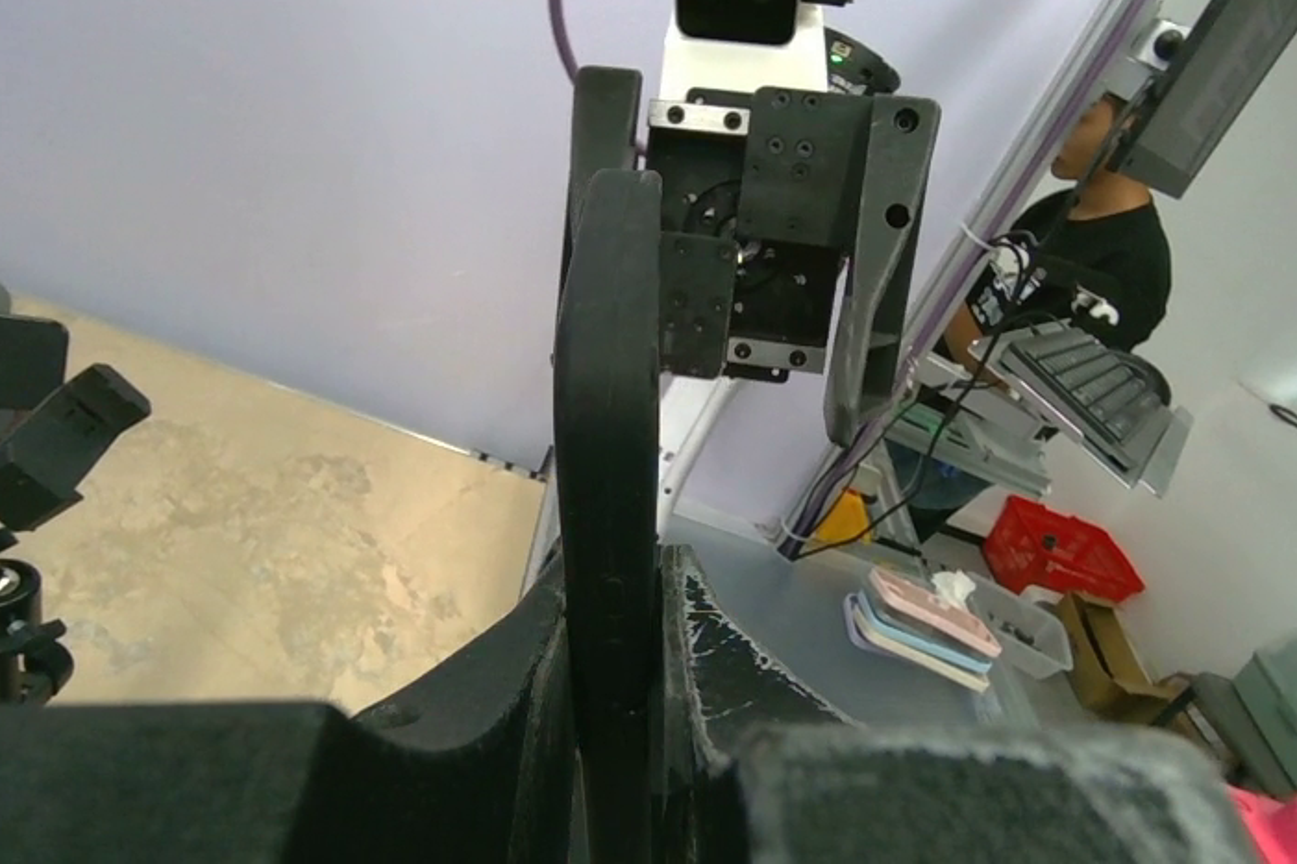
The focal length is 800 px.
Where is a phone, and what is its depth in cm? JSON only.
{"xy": [911, 605], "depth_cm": 86.2}
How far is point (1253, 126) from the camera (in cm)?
233.0
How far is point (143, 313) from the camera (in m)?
0.842
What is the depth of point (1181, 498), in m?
2.832
